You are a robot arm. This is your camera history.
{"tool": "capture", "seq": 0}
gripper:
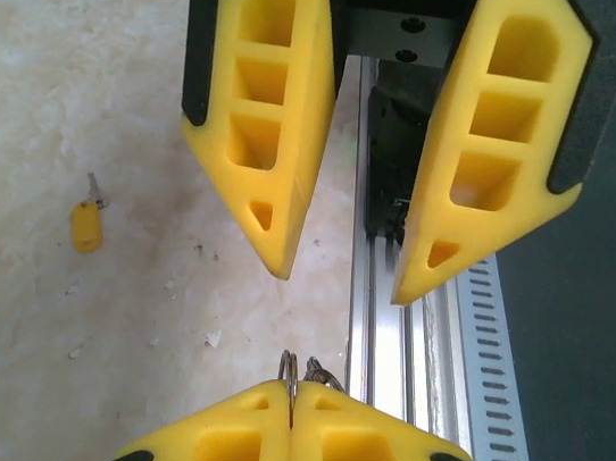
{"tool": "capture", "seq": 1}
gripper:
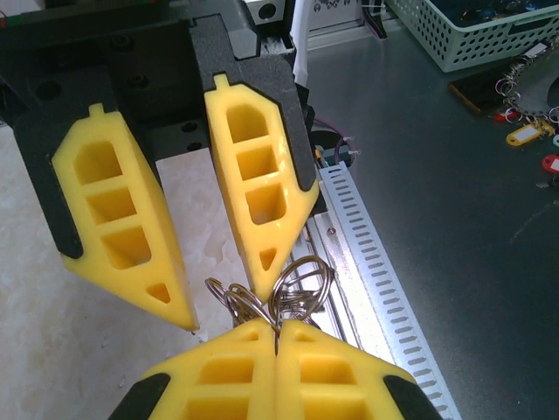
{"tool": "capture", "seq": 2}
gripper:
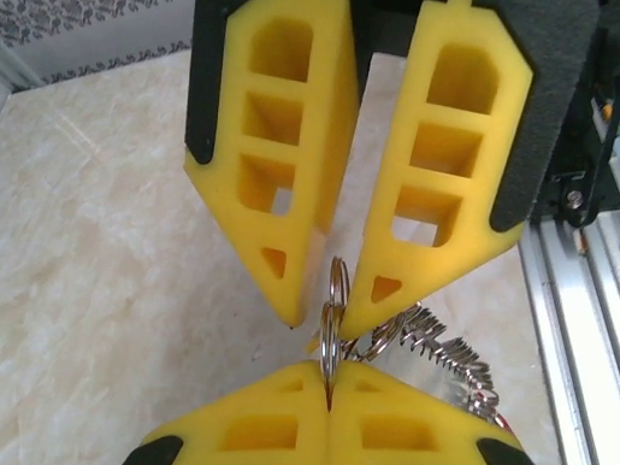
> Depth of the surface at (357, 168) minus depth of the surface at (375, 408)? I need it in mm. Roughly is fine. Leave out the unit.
386
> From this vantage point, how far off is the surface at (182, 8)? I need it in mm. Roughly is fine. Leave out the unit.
691
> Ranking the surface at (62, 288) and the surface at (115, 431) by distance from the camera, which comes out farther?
surface at (62, 288)
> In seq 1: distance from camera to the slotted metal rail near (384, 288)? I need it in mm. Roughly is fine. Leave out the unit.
393
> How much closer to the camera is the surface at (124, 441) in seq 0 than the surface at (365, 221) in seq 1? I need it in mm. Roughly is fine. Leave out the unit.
161
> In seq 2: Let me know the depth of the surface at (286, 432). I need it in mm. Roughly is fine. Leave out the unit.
75
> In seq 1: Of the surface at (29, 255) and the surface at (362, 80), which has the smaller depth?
surface at (29, 255)
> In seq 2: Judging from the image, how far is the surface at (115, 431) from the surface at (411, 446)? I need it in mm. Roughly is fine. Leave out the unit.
392
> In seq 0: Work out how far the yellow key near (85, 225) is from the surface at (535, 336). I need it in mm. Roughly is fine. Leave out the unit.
379
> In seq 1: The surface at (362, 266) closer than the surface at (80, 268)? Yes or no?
no
